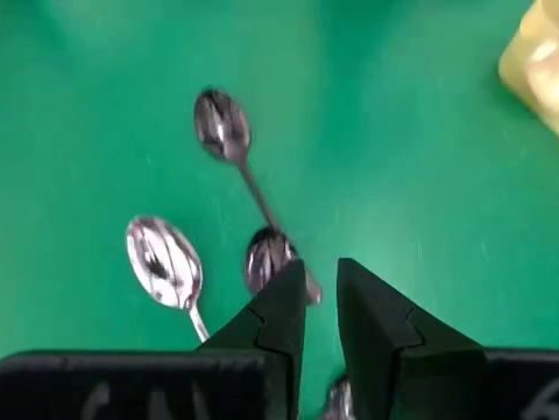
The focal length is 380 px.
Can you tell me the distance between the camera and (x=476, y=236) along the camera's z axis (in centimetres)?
27.3

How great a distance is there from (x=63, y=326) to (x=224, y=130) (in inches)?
6.90

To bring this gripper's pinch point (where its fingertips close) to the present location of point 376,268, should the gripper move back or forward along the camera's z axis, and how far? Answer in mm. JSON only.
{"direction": "forward", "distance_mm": 158}

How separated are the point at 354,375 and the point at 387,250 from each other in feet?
0.63

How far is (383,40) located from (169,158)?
19.9 cm

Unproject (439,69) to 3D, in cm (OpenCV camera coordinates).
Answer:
(13.0, -11.4, 30.7)

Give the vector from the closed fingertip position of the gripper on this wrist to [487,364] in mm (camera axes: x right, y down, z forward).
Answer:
(12, -3, -69)

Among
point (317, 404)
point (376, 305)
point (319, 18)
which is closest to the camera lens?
point (376, 305)

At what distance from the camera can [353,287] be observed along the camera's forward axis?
0.09m

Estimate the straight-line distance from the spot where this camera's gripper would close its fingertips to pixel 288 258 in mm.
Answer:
143

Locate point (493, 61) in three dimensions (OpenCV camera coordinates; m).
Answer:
(0.175, -0.122, 0.309)

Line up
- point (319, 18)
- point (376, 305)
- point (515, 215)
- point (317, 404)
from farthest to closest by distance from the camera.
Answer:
point (319, 18)
point (515, 215)
point (317, 404)
point (376, 305)

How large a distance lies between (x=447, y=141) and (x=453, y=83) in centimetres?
5.2

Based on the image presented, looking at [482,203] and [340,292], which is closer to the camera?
[340,292]

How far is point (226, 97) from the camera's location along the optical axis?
0.28 metres

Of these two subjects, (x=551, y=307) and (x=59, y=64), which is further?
(x=59, y=64)

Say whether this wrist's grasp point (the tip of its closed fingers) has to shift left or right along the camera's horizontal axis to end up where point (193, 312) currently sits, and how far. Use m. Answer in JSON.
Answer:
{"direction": "left", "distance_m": 0.069}

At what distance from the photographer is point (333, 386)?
246 millimetres

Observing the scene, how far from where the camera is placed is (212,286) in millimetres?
263

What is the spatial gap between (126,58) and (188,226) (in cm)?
15.2

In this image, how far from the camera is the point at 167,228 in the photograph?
0.812 ft

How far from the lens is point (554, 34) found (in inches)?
9.63

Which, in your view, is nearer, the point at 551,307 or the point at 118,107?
the point at 551,307

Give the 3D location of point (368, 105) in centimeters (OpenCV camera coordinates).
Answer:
(7.0, -8.2, 29.8)

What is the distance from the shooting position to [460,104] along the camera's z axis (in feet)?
0.98

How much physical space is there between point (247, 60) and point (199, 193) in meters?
0.12

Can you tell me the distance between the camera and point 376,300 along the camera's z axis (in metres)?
0.08
